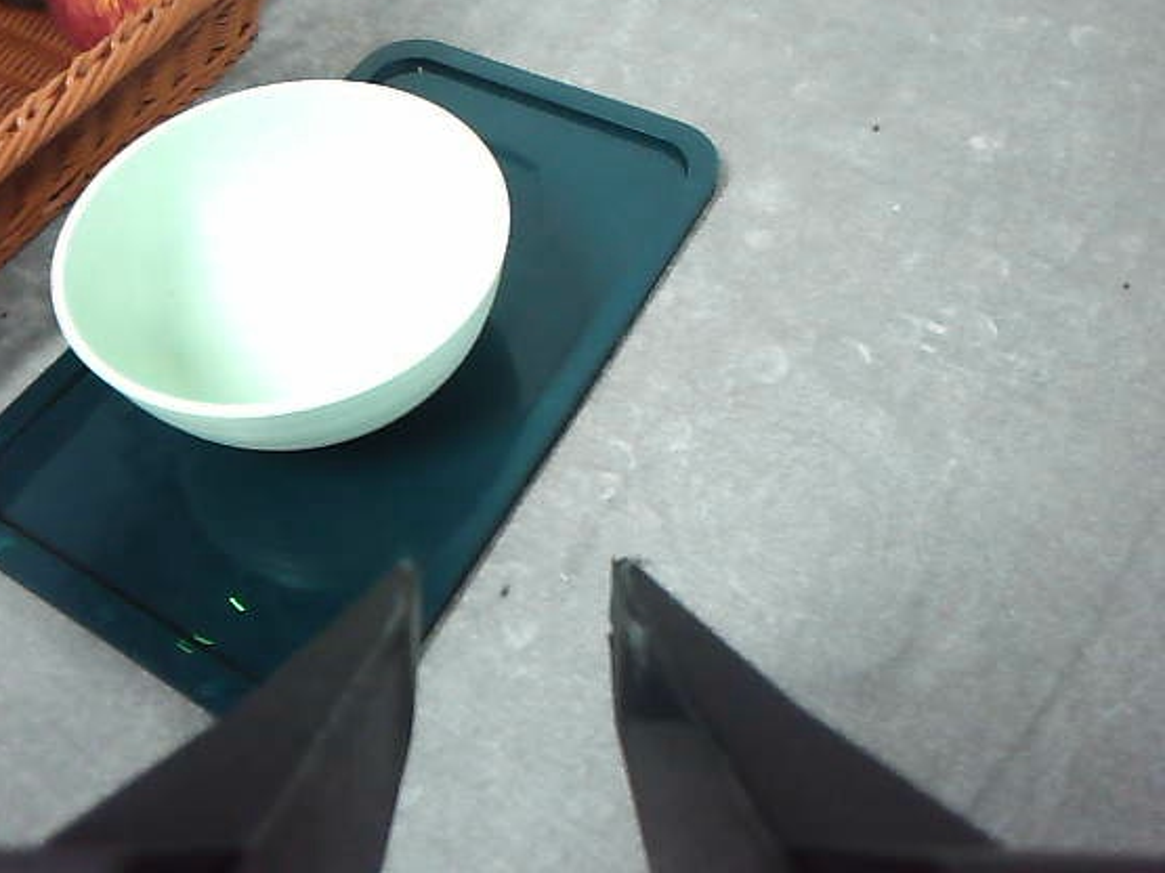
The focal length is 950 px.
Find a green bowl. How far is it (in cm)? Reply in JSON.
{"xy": [276, 273], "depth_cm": 33.3}
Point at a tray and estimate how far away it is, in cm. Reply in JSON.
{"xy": [206, 557], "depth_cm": 28.6}
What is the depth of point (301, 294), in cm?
33.2
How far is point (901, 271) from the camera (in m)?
0.337
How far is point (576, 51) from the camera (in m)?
0.417
